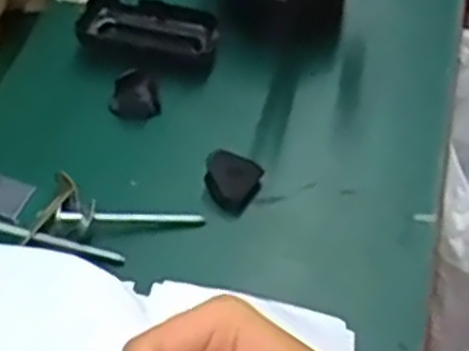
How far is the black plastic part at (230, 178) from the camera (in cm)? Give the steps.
Edge pixels: (205, 167), (260, 188)
Actual size ≈ 4.1 cm
Size in the image = √((260 − 205)² + (188 − 167)²) = 59 px
Focal length ≈ 820 px
Distance = focal length × actual size ÷ size in the image = 820 × 4.1 ÷ 59 = 57.0 cm
